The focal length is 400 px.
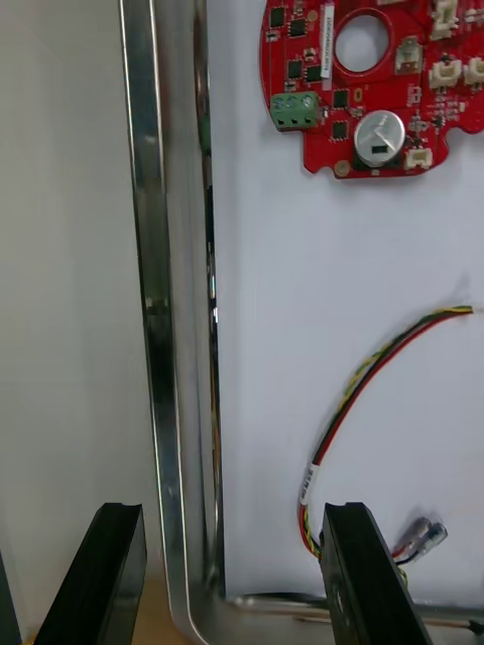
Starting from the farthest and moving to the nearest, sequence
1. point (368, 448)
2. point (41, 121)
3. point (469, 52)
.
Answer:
point (368, 448)
point (41, 121)
point (469, 52)

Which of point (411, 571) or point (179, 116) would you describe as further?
point (411, 571)

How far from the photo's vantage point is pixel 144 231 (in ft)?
0.46

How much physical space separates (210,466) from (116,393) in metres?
0.06

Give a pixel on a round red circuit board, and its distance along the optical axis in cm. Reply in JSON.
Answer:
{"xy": [373, 82], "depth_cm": 13.9}

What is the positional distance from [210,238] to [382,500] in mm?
150

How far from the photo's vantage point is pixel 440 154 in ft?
0.46

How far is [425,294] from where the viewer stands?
165 millimetres

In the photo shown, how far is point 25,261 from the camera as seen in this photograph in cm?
18.0

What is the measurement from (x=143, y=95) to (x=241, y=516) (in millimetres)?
192

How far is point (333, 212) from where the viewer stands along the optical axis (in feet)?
0.52

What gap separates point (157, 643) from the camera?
0.23 m

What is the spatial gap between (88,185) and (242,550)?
7.70 inches

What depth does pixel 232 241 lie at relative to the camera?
0.17 meters

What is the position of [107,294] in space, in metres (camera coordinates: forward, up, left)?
(0.181, 0.012, 0.057)

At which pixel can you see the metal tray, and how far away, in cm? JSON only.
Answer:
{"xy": [150, 302], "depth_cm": 14.6}

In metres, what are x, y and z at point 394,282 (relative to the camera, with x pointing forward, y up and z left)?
(0.164, 0.016, -0.067)

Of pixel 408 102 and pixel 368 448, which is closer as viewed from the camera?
pixel 408 102

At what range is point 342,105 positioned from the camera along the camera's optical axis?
0.14 m
